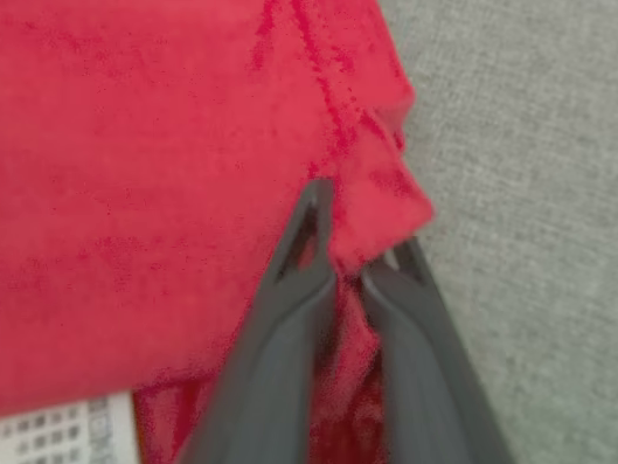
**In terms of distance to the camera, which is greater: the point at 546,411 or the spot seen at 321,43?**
Looks like the spot seen at 321,43.

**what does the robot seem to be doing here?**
it seems to be picking up or folding a red cloth.

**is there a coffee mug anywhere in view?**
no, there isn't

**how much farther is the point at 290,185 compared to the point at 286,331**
Depth difference is 3.3 cm.

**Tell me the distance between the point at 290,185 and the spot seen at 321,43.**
approx 3.6 cm

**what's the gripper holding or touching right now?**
a piece of red fabric

